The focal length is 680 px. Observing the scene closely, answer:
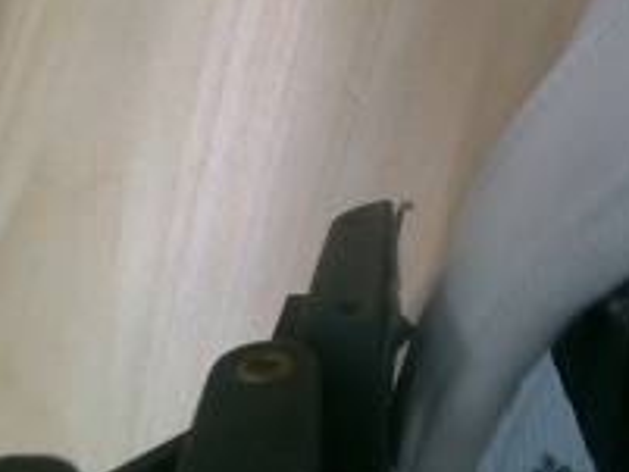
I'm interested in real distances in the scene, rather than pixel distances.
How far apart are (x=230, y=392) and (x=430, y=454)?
0.028m

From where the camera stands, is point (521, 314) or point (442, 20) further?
point (442, 20)

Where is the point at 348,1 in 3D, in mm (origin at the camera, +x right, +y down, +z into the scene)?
(8, -54, 155)

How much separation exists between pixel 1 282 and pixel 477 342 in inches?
5.26

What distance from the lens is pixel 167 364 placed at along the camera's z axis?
0.168 m

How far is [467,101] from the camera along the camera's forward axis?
0.153 m

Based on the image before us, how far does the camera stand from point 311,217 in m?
0.160

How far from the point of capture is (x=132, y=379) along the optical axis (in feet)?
0.556

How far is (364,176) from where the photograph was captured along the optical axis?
6.21 inches

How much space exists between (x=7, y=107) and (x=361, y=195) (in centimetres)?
8.4

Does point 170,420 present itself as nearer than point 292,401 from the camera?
No

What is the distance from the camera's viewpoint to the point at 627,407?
0.222 ft

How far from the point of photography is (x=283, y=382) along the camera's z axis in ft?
0.219

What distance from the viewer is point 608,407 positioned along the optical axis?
0.071 m

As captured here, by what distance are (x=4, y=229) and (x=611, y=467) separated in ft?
0.480

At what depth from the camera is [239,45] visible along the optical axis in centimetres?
15.9

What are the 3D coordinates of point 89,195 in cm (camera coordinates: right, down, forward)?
(-5.2, -1.0, 16.7)

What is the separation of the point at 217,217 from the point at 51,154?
0.041 m

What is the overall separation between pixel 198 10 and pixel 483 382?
0.119 m

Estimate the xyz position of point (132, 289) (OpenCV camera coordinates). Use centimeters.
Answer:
(-4.2, 1.2, 16.7)
